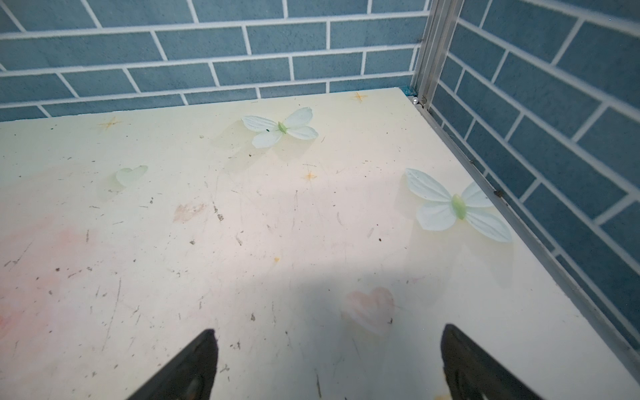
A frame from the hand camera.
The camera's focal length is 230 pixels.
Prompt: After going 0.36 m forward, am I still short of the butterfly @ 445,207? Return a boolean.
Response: false

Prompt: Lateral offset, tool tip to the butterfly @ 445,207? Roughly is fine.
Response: 0.13 m right

